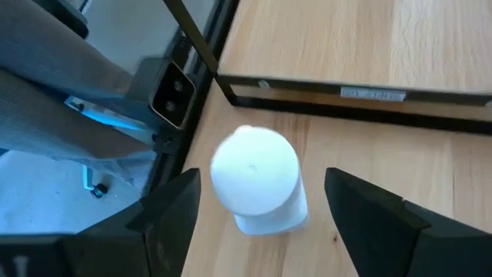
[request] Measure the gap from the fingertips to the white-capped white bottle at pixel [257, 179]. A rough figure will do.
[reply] 1 cm
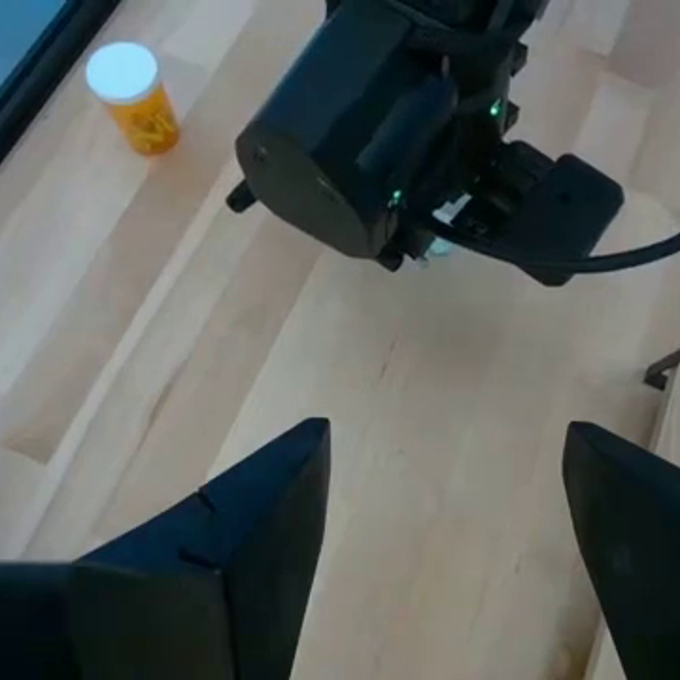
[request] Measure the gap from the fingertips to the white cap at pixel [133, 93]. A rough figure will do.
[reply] 38 cm
